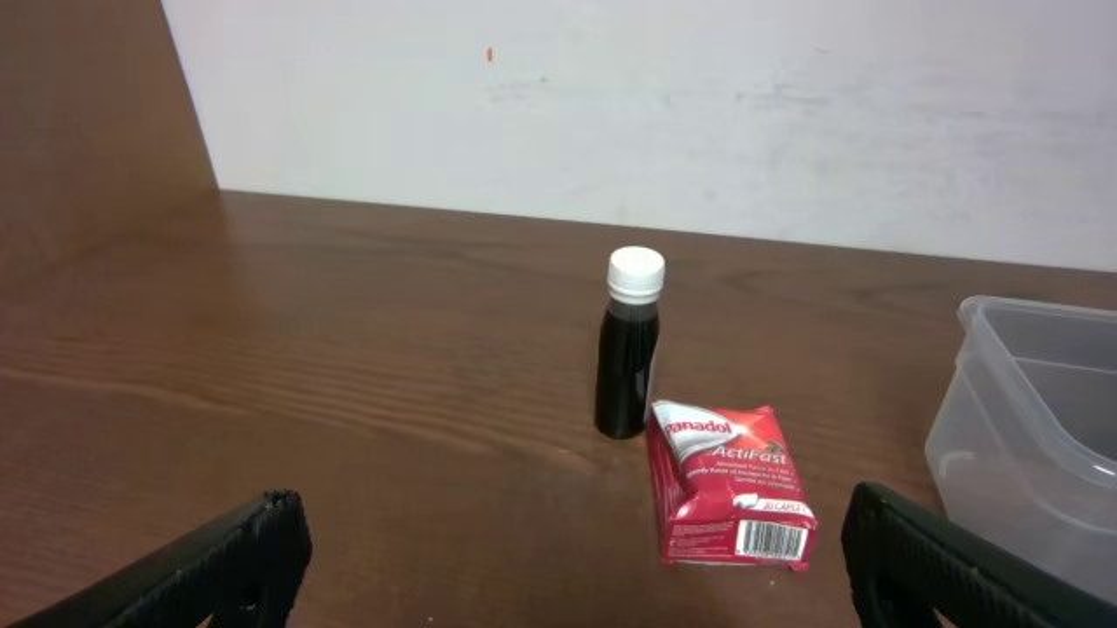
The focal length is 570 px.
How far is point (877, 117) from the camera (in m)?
0.512
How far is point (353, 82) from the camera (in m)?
0.592
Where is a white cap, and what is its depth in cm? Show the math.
Pixel: (634, 260)
Endpoints: (636, 246), (636, 304)
Span in the image = 304 - 246 = 58 px
Physical span ≈ 3.2 cm
Distance = focal length · physical span / span in the image = 570 · 3.2 / 58 = 31.4 cm
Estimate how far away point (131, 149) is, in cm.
58.9
